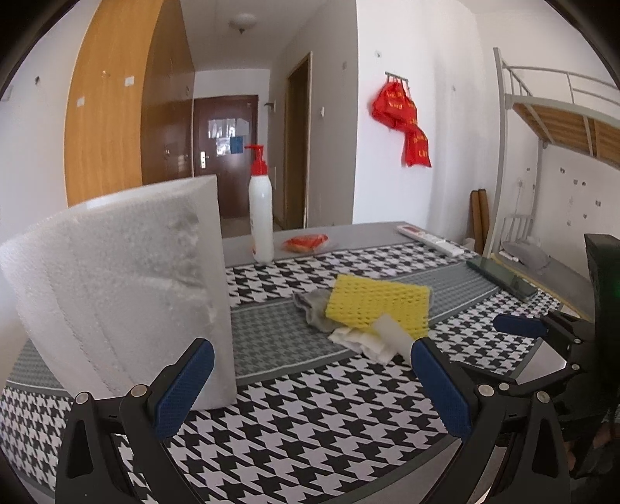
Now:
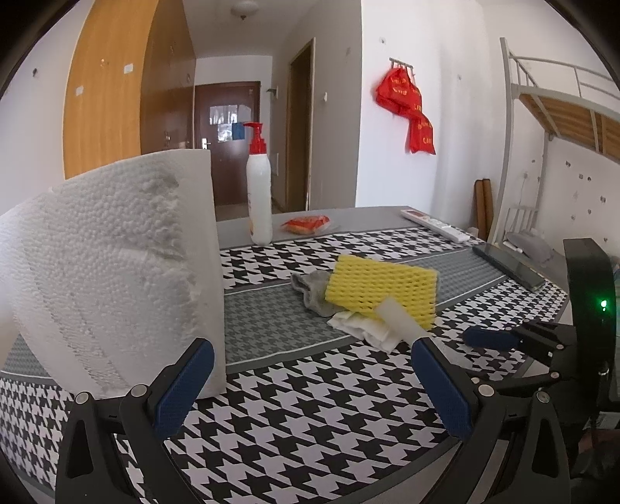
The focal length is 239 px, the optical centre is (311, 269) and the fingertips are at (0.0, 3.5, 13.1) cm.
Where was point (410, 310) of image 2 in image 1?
[404, 324]
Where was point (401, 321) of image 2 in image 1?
[396, 335]
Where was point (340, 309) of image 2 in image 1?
[339, 325]
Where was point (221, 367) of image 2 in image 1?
[232, 380]
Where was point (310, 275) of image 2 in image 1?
[311, 293]
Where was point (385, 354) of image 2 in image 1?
[382, 366]
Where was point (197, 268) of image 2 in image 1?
[213, 292]
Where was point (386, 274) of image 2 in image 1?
[382, 291]
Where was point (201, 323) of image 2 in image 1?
[217, 342]
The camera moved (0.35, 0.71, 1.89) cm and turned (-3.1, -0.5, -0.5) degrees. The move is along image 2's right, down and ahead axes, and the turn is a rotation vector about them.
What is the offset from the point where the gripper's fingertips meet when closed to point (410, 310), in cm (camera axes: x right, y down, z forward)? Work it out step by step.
Same point in image 1: (404, 324)
Lens distortion: small
Without the rotation = (404, 324) rotated by (3.1, 0.5, 0.5) degrees = (405, 312)
Disparity in x = 405 - 410 = -5 px, too small to triangulate
Depth ≈ 21.5 cm
Right of the camera ≈ 9.5 cm
Down from the camera ≈ 3.9 cm
From the fingertips = (right, down, depth) - fingertips = (9.5, 3.9, 21.5) - (0.0, 3.5, 13.1) = (9.5, 0.4, 8.4) cm
Between the fingers? no
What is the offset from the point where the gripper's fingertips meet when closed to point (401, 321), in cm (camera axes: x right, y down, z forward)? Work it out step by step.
Same point in image 1: (396, 335)
Lens distortion: small
Without the rotation = (396, 335) rotated by (3.1, 0.5, 0.5) degrees = (397, 322)
Disparity in x = 397 - 401 = -4 px, too small to triangulate
Depth ≈ 20.0 cm
Right of the camera ≈ 8.0 cm
Down from the camera ≈ 4.6 cm
From the fingertips = (right, down, depth) - fingertips = (8.0, 4.6, 20.0) - (0.0, 3.5, 13.1) = (8.0, 1.1, 6.9) cm
Between the fingers? no
